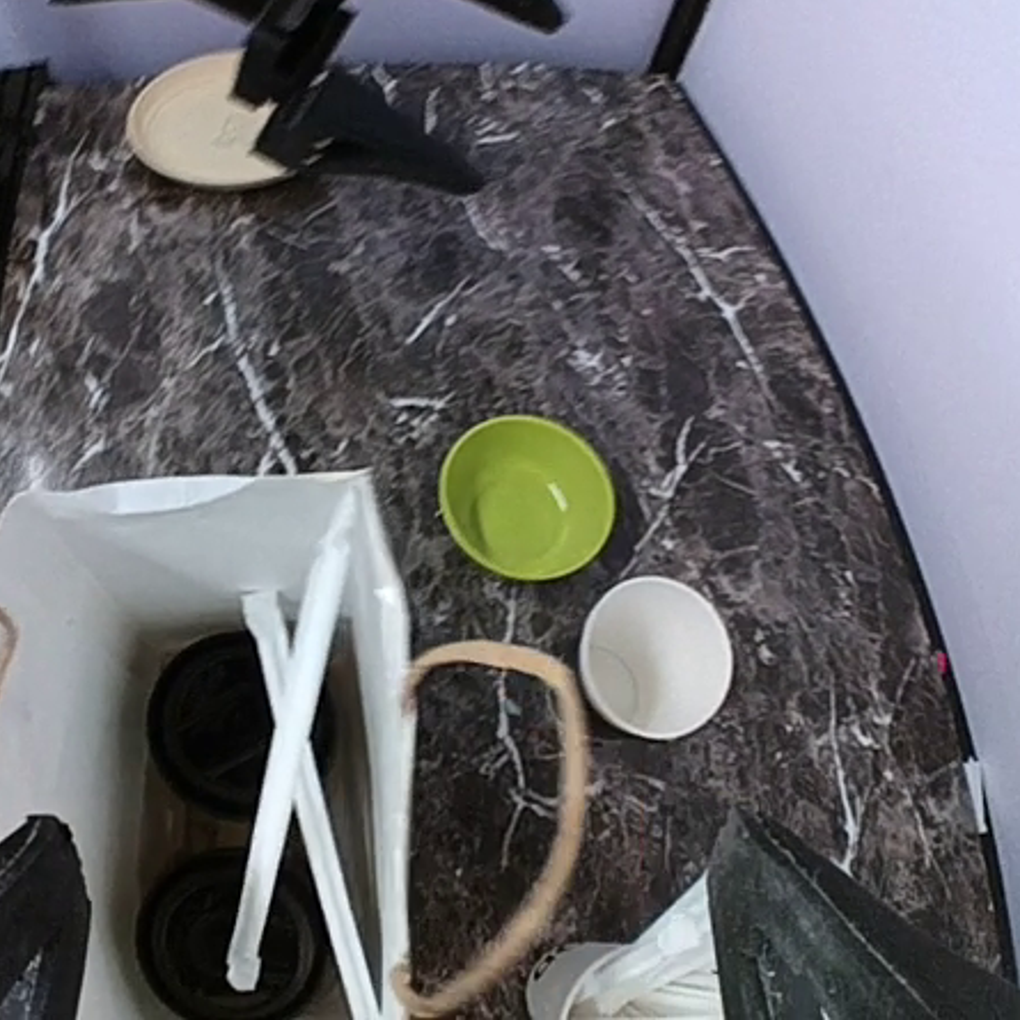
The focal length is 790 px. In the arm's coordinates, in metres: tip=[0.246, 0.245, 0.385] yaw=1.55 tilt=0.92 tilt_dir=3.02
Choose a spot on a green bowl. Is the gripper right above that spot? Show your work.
Green bowl: at (528, 498)
Spot straight below the gripper: (317, 848)
Gap right in the image ~ 0.135 m
Gap up in the image ~ 0.230 m
Image right, in the arm's axes = (cos(yaw), sin(yaw)) = (cos(1.55), sin(1.55)) = (0.021, 1.000)
Image up, in the arm's axes = (-sin(yaw), cos(yaw)) = (-1.000, 0.021)
Move = gap right * image right + gap up * image up = 0.135 * (0.021, 1.000) + 0.230 * (-1.000, 0.021) = (-0.227, 0.140) m
Target = tip + move = (0.246, 0.245) + (-0.227, 0.140) = (0.019, 0.385) m
Distance to move = sqrt((-0.227)**2 + 0.140**2) = 0.267 m
Lined up (within 0.02 m)? 0.267 >= 0.02, so no
